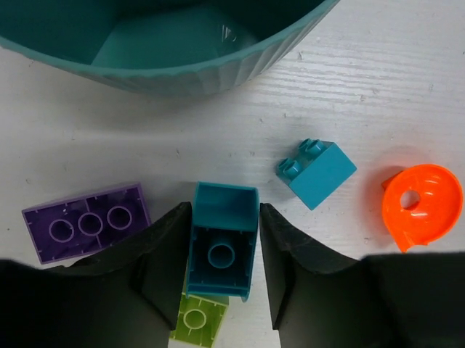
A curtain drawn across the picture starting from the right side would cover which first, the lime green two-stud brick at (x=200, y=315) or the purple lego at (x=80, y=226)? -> the lime green two-stud brick
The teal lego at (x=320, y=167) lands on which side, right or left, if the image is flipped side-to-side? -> left
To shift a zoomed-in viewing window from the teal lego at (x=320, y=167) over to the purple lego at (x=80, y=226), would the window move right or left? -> left
